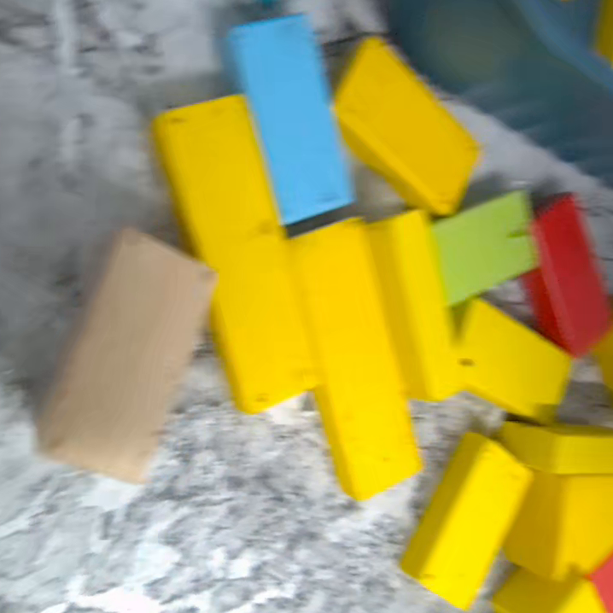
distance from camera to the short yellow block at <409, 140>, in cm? 19.7
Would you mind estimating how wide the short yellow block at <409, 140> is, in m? 0.033
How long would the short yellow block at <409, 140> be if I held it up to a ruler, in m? 0.059
